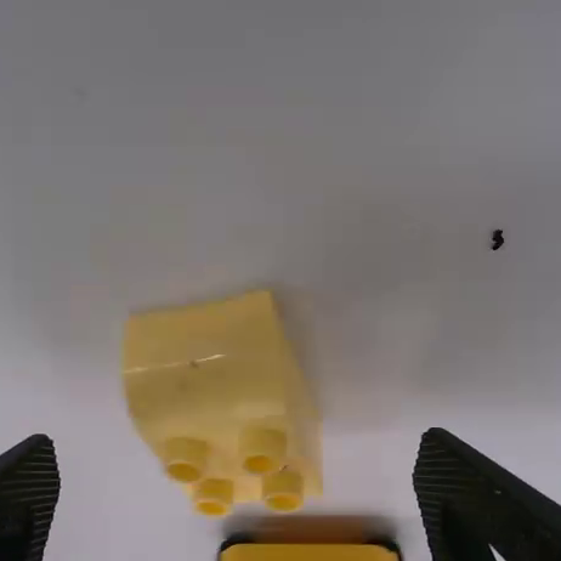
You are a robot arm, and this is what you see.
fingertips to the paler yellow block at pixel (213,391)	1.7 cm
